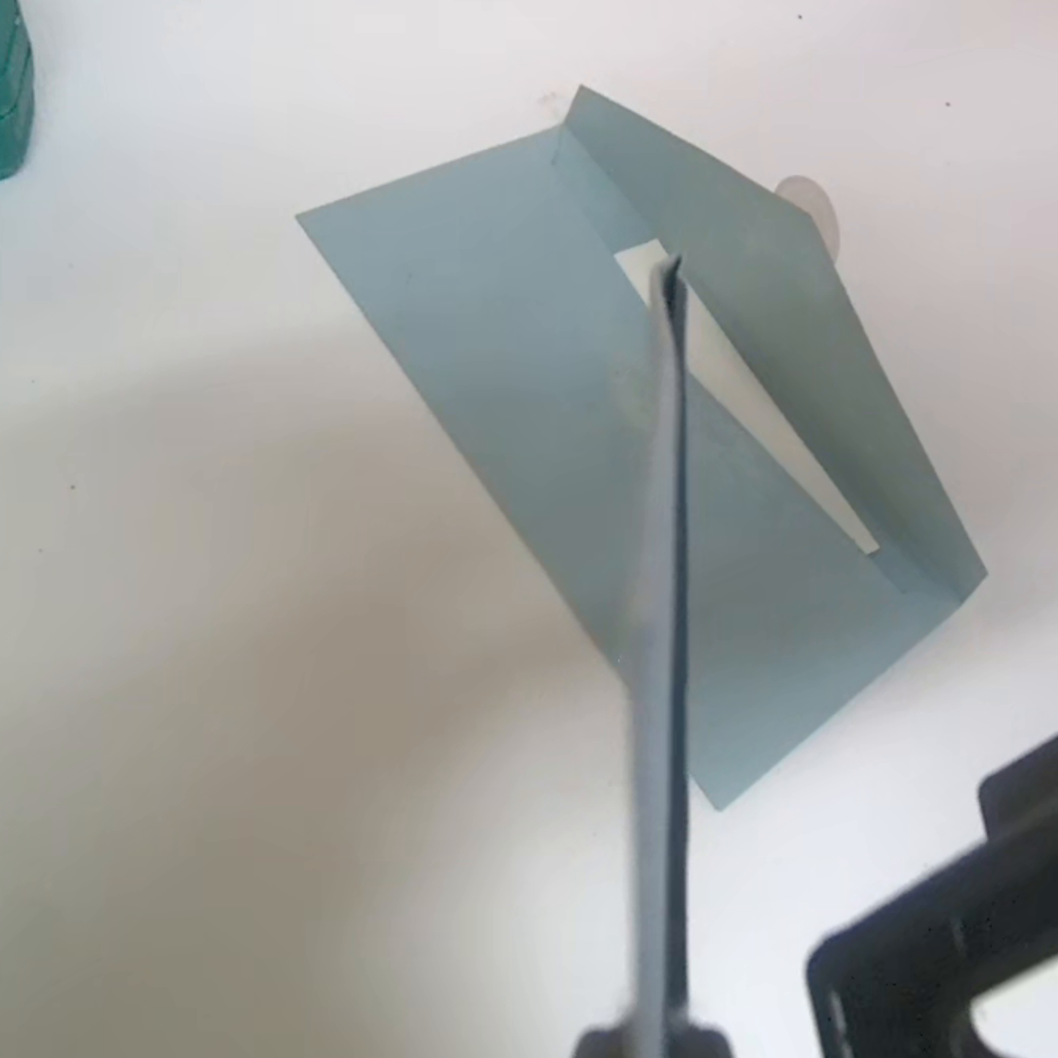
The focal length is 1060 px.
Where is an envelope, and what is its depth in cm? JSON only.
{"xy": [494, 264], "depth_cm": 35.3}
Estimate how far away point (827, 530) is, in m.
0.34
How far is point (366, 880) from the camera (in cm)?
24.7
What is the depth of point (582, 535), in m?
0.31
